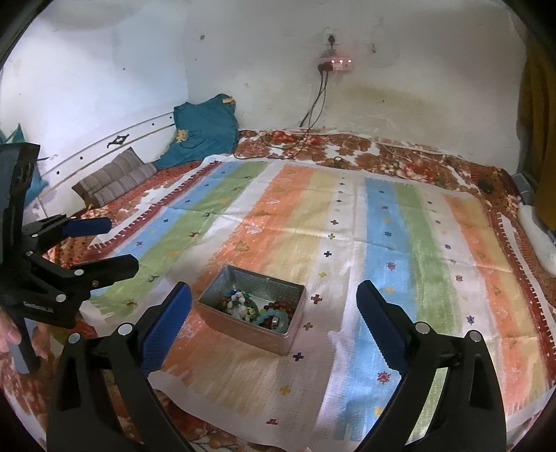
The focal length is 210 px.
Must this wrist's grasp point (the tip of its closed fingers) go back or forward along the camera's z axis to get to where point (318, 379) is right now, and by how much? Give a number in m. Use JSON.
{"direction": "forward", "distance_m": 0.102}

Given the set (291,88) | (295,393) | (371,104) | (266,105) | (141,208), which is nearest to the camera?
(295,393)

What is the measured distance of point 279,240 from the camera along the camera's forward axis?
49.1 centimetres

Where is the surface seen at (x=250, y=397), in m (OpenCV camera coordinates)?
(-0.036, 0.220, 0.210)

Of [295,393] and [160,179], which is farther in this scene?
[160,179]

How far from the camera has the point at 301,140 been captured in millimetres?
1035

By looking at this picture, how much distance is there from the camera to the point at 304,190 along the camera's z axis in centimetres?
66.9

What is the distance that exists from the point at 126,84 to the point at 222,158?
2.477 ft

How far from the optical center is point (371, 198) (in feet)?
2.039

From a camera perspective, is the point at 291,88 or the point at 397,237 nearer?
the point at 397,237

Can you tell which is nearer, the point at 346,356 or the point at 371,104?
the point at 346,356

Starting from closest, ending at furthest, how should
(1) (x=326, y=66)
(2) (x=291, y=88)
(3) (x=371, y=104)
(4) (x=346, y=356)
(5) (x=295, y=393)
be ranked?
(5) (x=295, y=393) → (4) (x=346, y=356) → (1) (x=326, y=66) → (3) (x=371, y=104) → (2) (x=291, y=88)

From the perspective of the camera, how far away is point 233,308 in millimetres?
344

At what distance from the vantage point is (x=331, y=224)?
0.525 metres

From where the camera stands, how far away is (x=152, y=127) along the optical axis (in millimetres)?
995

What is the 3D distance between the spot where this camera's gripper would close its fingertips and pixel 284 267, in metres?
0.300

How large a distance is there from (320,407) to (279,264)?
284mm

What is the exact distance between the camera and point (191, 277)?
15.62 inches

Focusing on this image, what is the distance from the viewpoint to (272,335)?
245 millimetres

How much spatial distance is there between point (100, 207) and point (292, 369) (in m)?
0.865

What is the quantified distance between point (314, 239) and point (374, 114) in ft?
2.674

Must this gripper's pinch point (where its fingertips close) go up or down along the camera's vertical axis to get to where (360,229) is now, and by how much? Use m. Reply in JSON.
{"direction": "up", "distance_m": 0.032}

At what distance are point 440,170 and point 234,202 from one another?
34.98 inches

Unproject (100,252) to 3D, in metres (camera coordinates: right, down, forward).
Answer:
(-0.488, 0.068, 0.435)

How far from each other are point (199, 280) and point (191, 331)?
0.113 meters

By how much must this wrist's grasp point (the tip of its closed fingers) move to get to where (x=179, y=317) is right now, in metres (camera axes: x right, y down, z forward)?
(-0.050, 0.008, -0.038)

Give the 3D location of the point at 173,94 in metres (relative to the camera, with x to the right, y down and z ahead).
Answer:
(-0.673, -0.861, 1.059)
